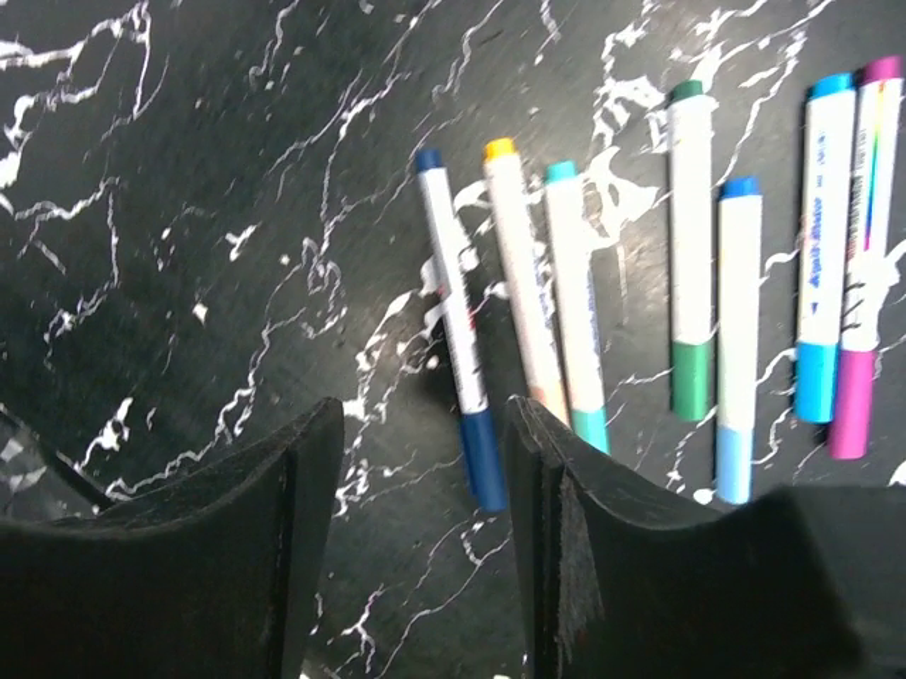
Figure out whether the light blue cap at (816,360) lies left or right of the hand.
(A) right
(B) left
A
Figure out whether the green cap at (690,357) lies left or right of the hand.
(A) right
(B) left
A
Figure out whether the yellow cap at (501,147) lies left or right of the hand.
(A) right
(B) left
A
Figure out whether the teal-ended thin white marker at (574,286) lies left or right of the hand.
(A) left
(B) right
B
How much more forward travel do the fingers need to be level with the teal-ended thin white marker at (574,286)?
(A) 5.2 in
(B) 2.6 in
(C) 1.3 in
B
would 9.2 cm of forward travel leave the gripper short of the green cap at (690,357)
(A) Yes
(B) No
B
